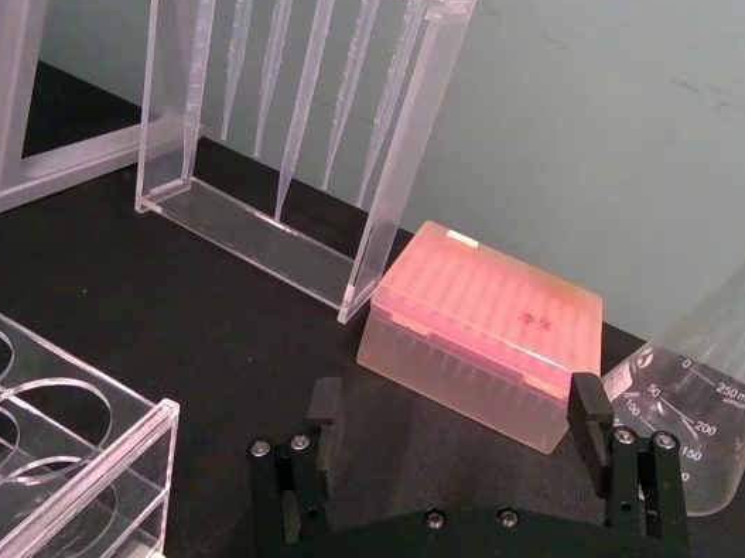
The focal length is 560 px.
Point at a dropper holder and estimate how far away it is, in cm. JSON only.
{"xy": [294, 247], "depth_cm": 36.0}
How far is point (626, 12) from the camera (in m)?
0.572
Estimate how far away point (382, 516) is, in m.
0.227
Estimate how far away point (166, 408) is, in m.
0.147
